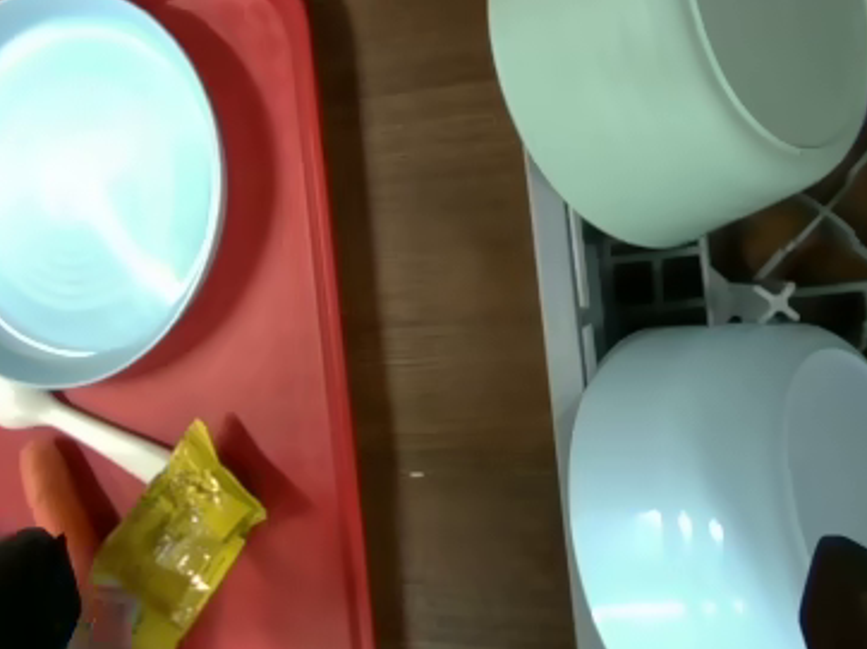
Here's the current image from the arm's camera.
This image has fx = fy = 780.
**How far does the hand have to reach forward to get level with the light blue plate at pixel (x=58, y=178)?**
28.8 centimetres

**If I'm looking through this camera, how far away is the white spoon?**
37.0 centimetres

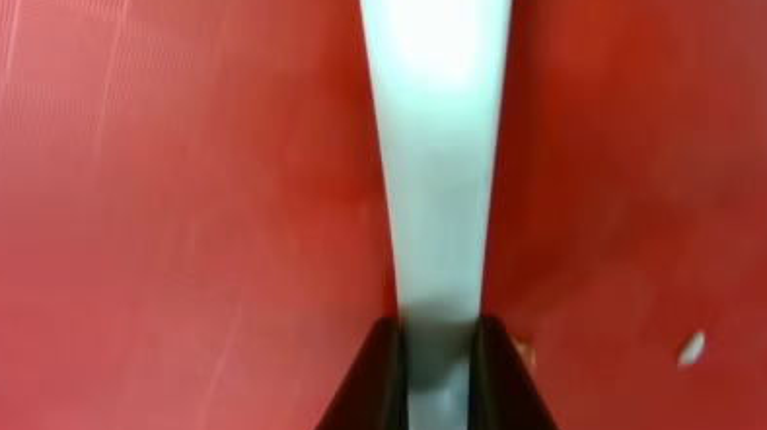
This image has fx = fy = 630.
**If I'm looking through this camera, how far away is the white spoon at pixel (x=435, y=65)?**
7.9 centimetres

